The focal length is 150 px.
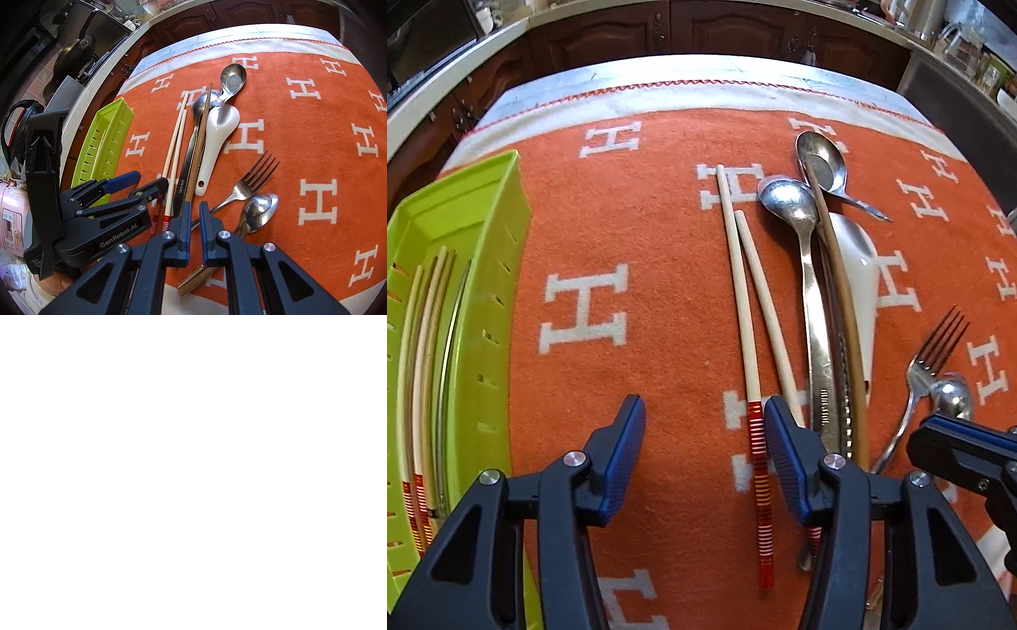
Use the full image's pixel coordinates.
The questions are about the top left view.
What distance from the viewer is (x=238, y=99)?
178 mm

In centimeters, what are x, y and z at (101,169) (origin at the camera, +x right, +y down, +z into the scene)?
(-15.5, 0.5, 21.3)

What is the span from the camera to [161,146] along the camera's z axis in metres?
0.210

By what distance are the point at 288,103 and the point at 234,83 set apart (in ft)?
0.268

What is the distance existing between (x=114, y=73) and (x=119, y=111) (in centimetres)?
33.5

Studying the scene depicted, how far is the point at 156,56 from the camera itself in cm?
37.7

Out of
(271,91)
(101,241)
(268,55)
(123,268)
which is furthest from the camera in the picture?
(268,55)

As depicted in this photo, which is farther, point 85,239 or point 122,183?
point 122,183

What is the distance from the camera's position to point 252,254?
0.216 feet

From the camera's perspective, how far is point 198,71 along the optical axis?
23.6 centimetres

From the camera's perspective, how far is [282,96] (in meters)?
0.151

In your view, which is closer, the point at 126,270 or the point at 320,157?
the point at 126,270

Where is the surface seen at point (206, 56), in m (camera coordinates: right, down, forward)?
(0.027, -0.233, 0.247)

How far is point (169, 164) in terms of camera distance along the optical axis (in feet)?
0.631

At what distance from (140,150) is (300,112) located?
23.7 cm

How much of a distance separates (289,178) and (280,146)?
0.117ft

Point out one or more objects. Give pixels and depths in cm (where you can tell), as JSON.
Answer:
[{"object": "pale worktop", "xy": [95, 83], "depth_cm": 33.7}, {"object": "pink rice cooker", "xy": [12, 218]}]

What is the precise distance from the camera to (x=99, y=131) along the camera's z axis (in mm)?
299
